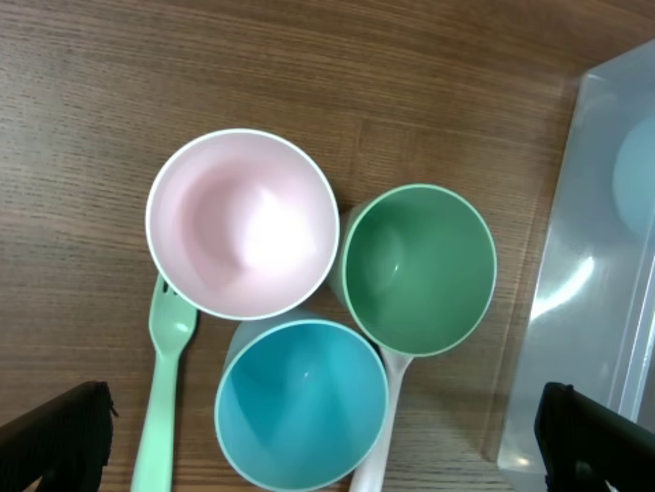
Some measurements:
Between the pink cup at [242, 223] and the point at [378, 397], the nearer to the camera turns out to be the point at [378, 397].
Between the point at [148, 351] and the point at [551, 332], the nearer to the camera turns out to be the point at [148, 351].
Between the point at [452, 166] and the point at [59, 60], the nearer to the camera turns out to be the point at [59, 60].
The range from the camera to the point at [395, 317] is 9.7 inches.
